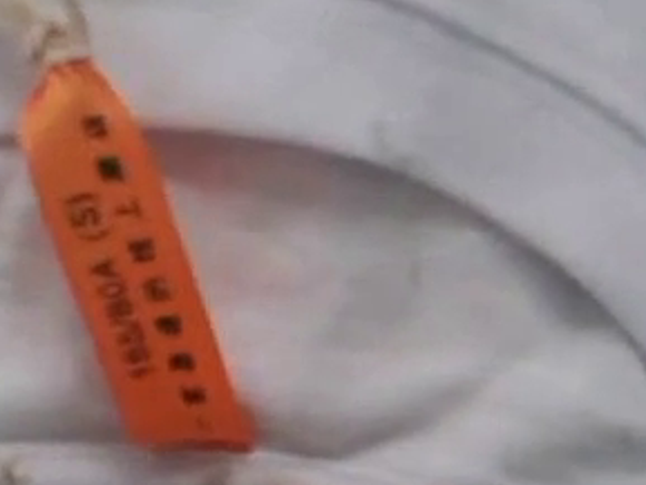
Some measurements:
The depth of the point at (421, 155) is 139 mm.
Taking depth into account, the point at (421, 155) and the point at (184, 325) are 36 mm apart.
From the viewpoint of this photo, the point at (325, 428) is 146 mm away.
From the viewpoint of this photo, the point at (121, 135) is 126 mm away.
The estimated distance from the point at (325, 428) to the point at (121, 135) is 48 mm.
